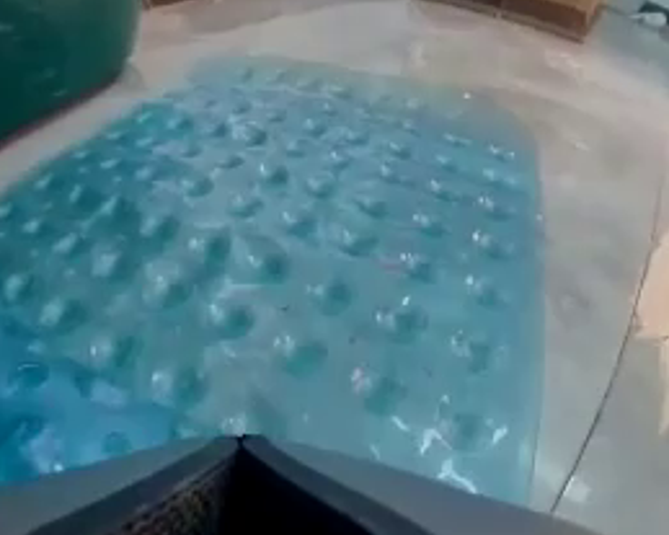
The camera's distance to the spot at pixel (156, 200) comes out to 0.257 metres.
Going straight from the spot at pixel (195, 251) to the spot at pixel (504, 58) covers 0.612 metres.
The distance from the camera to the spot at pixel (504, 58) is 0.586 metres.
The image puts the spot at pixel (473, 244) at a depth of 0.258 metres.
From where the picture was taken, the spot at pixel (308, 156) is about 0.312 metres away.
